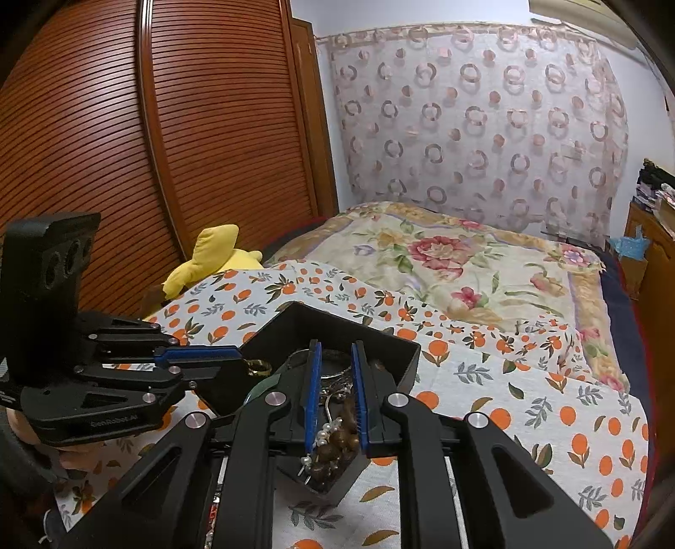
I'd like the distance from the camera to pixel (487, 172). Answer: Around 1488 millimeters.
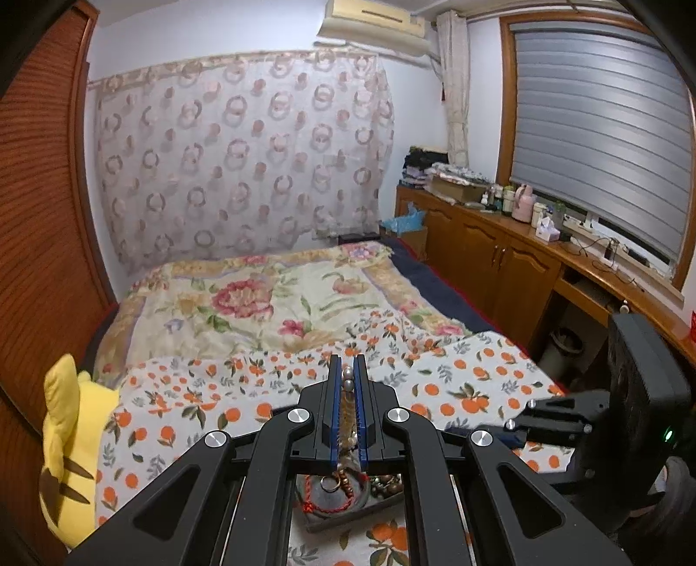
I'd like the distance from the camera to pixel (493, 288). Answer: Around 1430 millimeters.
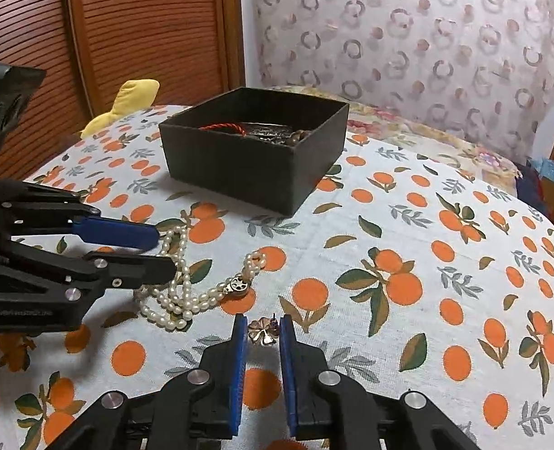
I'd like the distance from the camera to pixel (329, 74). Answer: Around 1880 millimeters.
